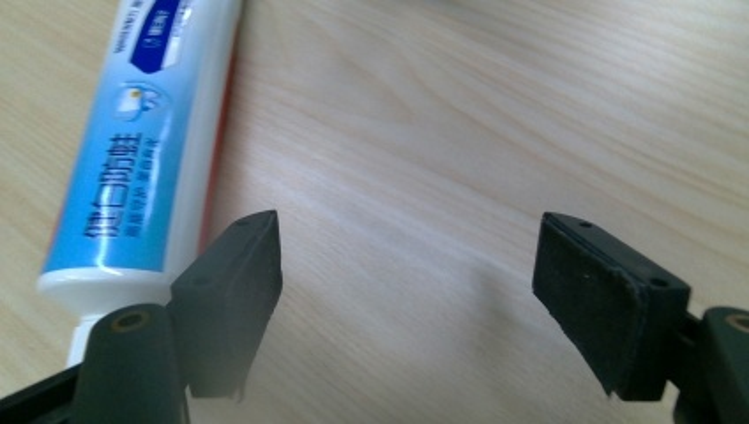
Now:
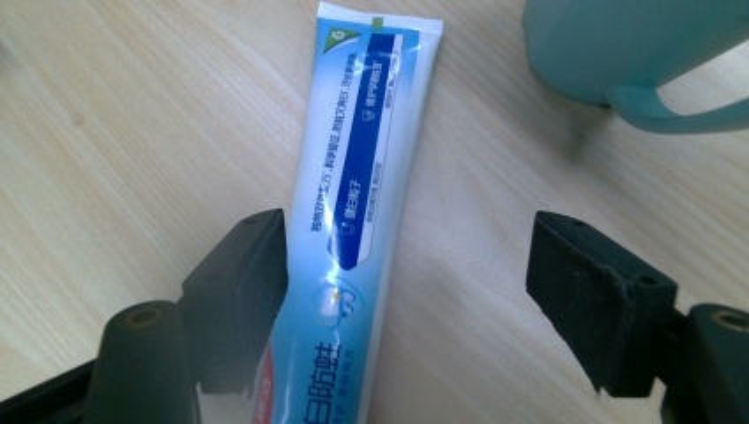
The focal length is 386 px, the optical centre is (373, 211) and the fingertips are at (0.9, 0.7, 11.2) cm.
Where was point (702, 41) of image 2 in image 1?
out of view
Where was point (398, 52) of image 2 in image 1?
out of view
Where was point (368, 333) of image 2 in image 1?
[180, 129]
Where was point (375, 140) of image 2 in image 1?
out of view
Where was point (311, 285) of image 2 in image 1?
[110, 90]
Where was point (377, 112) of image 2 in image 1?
out of view
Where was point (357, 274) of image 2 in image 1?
[164, 78]
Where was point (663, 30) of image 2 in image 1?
out of view
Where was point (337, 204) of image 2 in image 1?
[142, 27]
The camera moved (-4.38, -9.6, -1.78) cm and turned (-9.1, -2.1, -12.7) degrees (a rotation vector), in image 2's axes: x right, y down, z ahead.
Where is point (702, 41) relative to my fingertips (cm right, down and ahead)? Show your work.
In image 1: out of view, so can't triangulate
Depth by eye ≈ 12.2 cm
Right of the camera = (x - centre x) * depth / focal length = (702 - 373) * 12.2 / 386 = 10.4 cm
Down from the camera = (y - centre y) * depth / focal length = (41 - 211) * 12.2 / 386 = -5.4 cm
Offset = (right, down, depth) - fingertips = (10.4, -5.4, 12.2) - (0.9, 0.7, 11.2) = (9.5, -6.1, 1.0) cm
If I closed now, would that point be between the fingertips? no
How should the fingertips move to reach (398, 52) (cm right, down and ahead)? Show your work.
In image 1: out of view, so can't triangulate
Depth by eye ≈ 16.7 cm
Right of the camera = (x - centre x) * depth / focal length = (398 - 373) * 16.7 / 386 = 1.1 cm
Down from the camera = (y - centre y) * depth / focal length = (52 - 211) * 16.7 / 386 = -6.9 cm
Offset = (right, down, depth) - fingertips = (1.1, -6.9, 16.7) - (0.9, 0.7, 11.2) = (0.2, -7.6, 5.5) cm
If I closed now, would that point be between the fingertips? no
